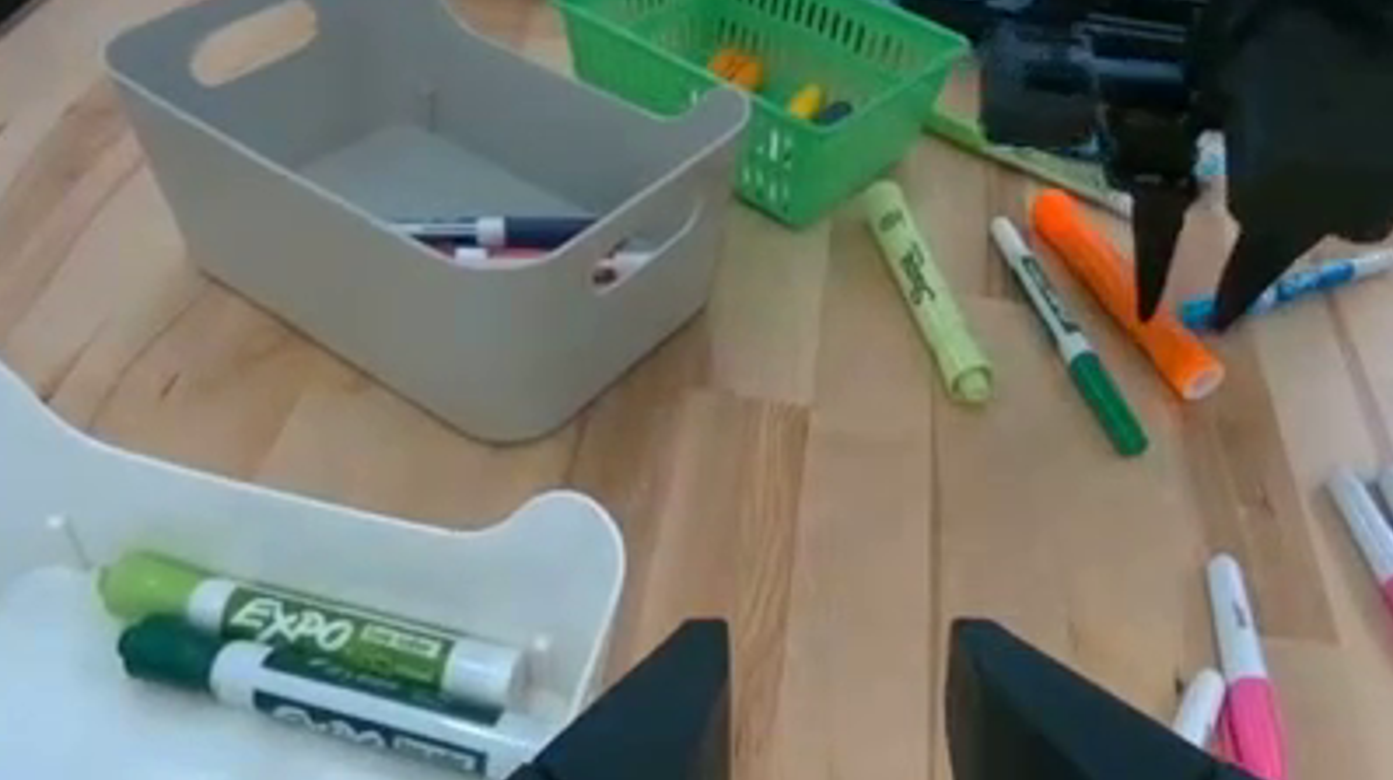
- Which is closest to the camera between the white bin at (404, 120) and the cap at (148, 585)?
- the cap
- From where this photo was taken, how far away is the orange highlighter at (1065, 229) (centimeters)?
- about 48 cm
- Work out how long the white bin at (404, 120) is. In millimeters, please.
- about 221 mm
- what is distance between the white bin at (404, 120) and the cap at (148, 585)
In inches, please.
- about 10 in
